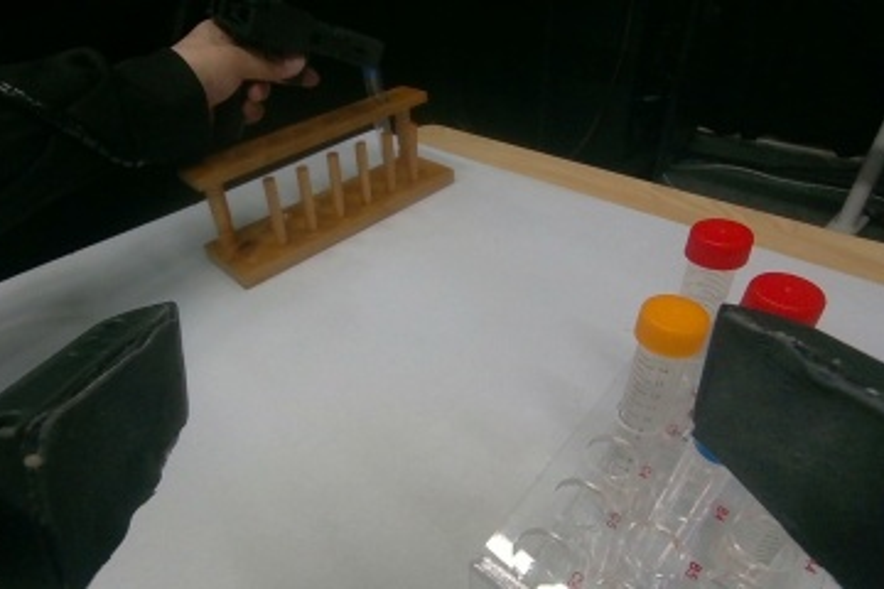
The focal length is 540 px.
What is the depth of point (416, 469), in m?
0.274
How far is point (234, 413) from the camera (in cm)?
31.6
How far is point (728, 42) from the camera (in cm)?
181.2
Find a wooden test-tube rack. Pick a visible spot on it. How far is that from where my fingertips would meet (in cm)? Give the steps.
Where the fingertips would meet: pixel (426, 325), depth ≈ 11.2 cm
Wooden test-tube rack: pixel (256, 251), depth ≈ 43.4 cm
Forward = object depth − fingertip depth = 43.4 − 11.2 = 32.2 cm
Right of the fingertips ≈ -11.3 cm
Down from the fingertips ≈ -4.1 cm
Distance = √(forward² + right² + down²) = √(32.2² + (-11.3)² + (-4.1)²) = 34.4 cm
